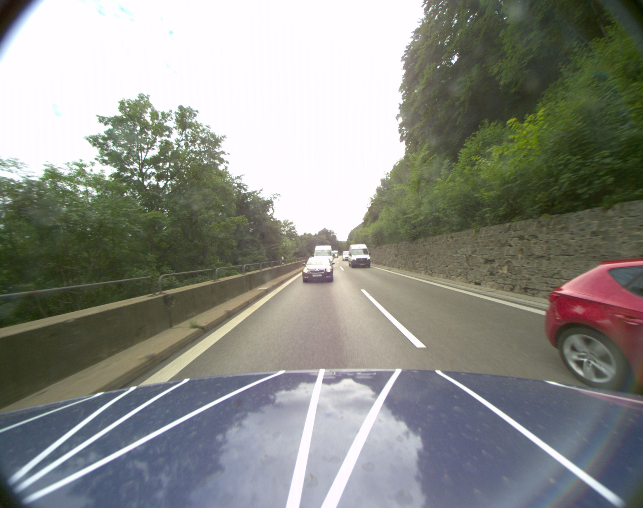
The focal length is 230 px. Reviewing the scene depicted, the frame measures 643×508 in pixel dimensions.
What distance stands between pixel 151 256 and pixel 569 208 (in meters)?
16.7

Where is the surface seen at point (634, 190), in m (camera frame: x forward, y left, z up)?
(5.16, -7.13, 1.51)

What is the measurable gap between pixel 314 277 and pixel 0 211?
1084cm

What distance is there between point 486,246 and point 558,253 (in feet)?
9.78

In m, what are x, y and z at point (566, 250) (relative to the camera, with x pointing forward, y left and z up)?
(6.01, -6.49, 0.16)

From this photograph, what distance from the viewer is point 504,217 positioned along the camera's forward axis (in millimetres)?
8795

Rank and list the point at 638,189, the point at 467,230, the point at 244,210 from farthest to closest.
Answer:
the point at 244,210 > the point at 467,230 > the point at 638,189

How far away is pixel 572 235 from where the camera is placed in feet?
19.4

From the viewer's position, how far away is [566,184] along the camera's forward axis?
5779 mm

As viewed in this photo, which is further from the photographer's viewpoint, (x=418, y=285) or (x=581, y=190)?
(x=418, y=285)

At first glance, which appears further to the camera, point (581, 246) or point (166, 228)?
point (166, 228)

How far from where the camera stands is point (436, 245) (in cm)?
1325

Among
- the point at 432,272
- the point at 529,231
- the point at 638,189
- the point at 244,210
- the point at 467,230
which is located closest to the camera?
the point at 638,189

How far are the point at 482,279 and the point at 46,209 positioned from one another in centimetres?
1229

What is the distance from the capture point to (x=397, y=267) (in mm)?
19691

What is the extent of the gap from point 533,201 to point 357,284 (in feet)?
25.7

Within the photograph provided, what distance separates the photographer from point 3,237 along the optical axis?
673 cm

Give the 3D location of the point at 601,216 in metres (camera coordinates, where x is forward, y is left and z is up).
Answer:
(5.40, -6.66, 0.95)

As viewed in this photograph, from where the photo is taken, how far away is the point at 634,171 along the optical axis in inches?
195

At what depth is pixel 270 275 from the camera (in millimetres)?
13198

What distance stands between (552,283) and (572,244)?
15.7 ft

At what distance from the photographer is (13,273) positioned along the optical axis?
25.3 feet

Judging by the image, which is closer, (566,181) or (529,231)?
(566,181)
